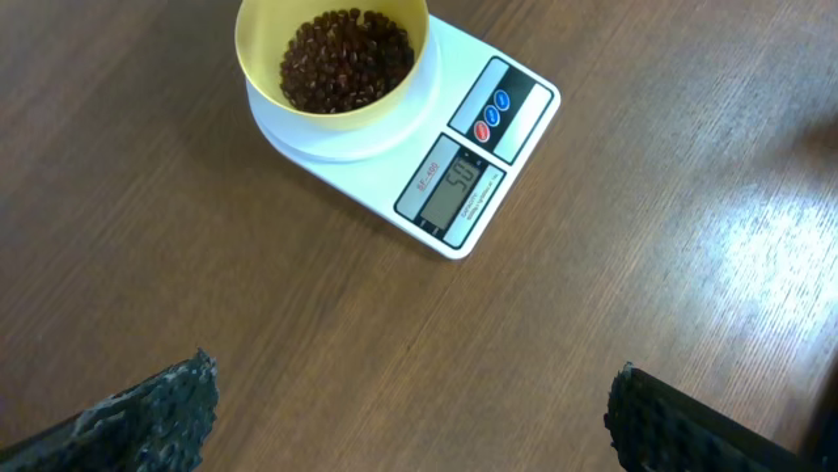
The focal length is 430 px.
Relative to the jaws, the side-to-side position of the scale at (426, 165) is 5 millimetres to the right.
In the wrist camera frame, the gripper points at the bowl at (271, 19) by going up.
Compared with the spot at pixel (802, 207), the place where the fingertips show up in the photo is lower.
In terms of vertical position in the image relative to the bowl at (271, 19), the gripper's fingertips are further down.
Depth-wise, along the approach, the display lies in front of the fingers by 221 millimetres.
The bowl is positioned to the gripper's left.
